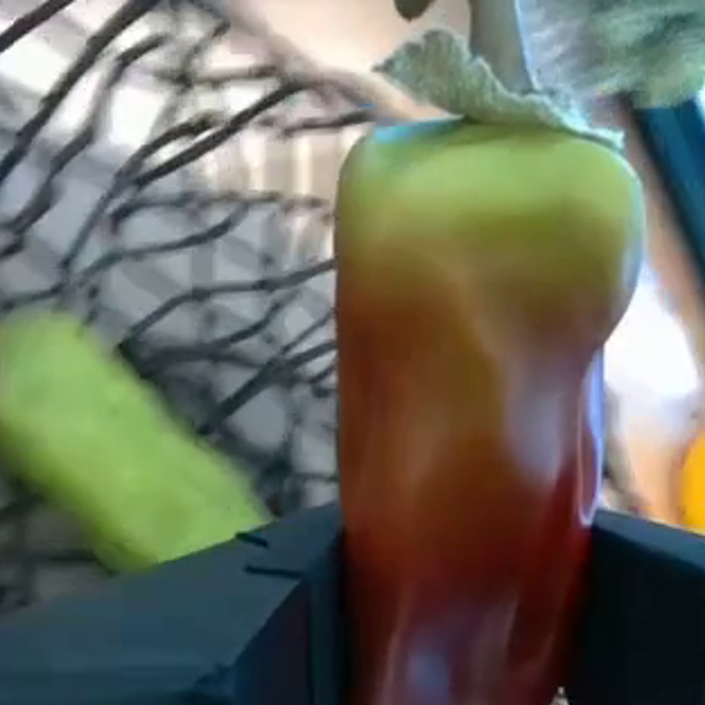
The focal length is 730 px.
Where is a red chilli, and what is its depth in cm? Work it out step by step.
Position in the image: (466, 498)
Edge pixels: (340, 424), (588, 424)
Span in pixels = 588 − 340 = 248 px
Real span ≈ 2.8 cm
Depth = focal length × real span / span in pixels = 730 × 2.8 / 248 = 8.2 cm
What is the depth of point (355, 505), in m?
0.086
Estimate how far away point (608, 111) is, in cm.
45.5
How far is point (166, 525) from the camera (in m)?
0.202
